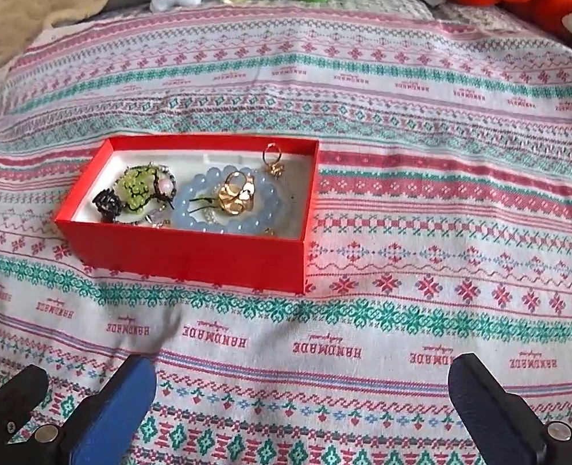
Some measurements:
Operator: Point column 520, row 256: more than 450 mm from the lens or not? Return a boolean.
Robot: False
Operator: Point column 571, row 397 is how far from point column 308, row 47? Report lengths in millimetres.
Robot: I get 447 mm.
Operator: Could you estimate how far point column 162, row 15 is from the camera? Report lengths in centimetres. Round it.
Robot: It's 47 cm away.
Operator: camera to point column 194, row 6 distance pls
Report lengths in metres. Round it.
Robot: 0.58 m from the camera.
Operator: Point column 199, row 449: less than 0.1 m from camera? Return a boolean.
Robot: False
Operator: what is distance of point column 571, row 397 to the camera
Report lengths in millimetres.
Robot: Point column 571, row 397 sits about 160 mm away.
